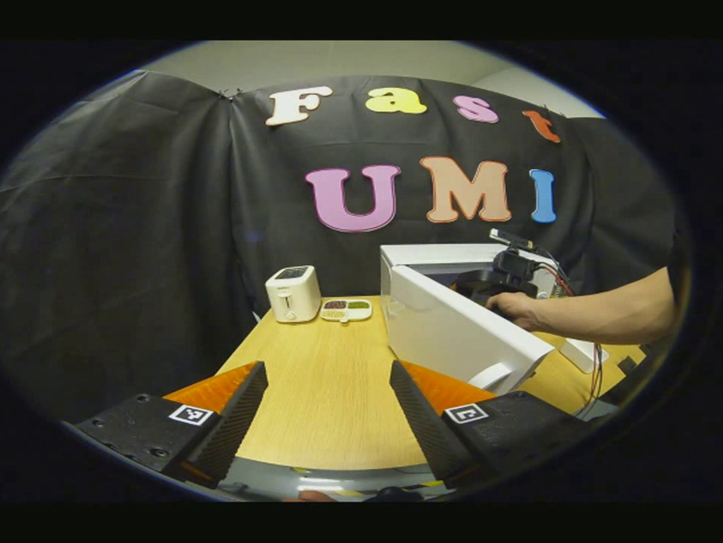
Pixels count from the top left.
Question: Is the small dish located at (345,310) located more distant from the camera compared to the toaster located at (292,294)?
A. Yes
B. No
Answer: A

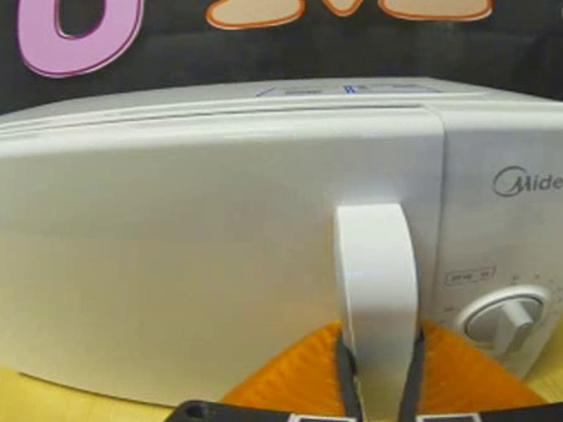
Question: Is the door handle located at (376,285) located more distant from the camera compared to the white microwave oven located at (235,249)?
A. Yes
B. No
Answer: B

